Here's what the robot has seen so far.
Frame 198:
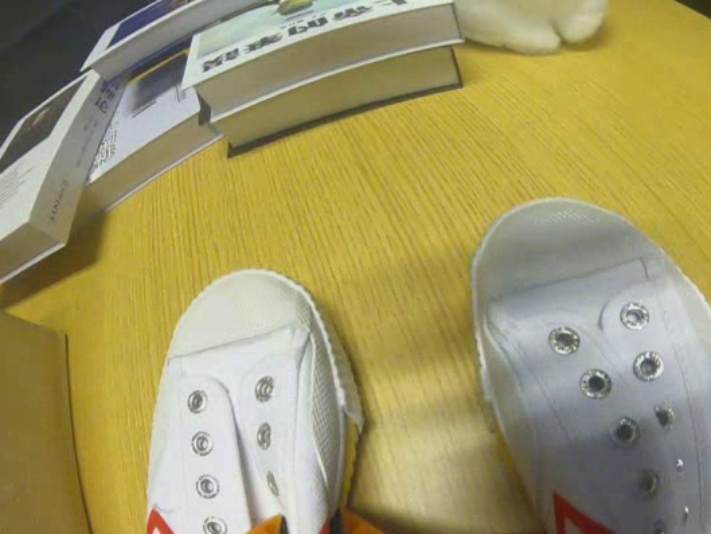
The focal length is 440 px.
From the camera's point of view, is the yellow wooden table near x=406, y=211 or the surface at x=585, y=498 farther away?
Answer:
the yellow wooden table near x=406, y=211
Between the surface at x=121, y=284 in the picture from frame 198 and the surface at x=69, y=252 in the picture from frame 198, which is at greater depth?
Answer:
the surface at x=69, y=252 in the picture from frame 198
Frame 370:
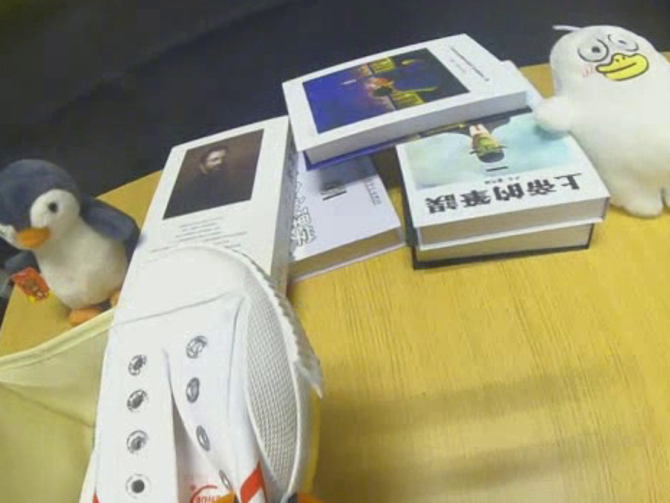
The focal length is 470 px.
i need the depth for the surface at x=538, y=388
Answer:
0.332 m
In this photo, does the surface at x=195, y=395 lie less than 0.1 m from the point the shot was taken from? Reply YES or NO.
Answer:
NO
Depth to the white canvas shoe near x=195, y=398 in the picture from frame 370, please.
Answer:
0.140 m
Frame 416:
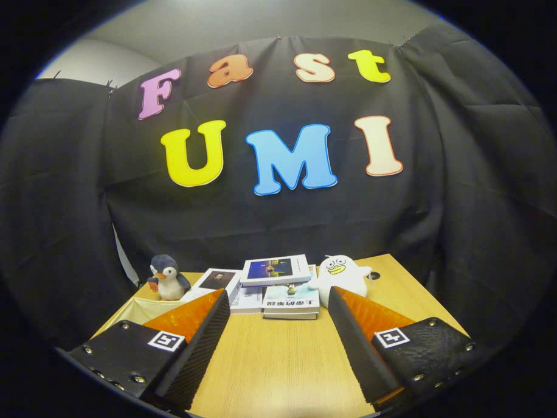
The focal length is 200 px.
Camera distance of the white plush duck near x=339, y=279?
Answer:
0.525 m
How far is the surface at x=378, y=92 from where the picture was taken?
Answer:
0.695 m
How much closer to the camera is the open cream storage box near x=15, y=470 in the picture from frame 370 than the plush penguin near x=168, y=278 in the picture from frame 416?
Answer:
0.316 m
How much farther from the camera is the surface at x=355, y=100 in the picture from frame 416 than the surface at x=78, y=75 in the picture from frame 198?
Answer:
0.208 m
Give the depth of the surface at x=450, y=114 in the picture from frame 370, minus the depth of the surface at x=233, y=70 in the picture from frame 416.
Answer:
-0.292 m
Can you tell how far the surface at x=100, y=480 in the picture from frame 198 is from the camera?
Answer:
0.201 m
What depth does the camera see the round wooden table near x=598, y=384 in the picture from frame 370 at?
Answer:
0.316 m
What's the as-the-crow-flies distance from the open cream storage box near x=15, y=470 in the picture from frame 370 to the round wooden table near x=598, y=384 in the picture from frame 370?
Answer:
0.468 m
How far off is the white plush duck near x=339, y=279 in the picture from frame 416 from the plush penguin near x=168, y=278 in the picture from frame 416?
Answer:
0.568 m
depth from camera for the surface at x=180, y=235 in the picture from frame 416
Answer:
0.930 m
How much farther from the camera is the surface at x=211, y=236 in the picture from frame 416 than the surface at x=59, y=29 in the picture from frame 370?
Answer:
0.383 m
